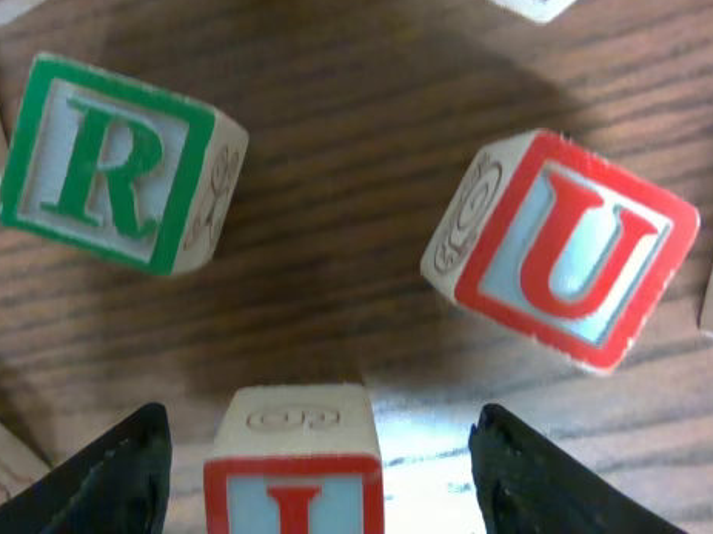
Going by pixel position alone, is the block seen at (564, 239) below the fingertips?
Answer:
No.
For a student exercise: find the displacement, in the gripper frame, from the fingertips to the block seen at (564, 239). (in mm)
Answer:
The fingertips need to go 39mm to the right, 41mm up and 0mm back.
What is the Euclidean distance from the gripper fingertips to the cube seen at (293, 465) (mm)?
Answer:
Approximately 17mm.
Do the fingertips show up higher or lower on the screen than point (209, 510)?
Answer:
The fingertips are higher in the image.
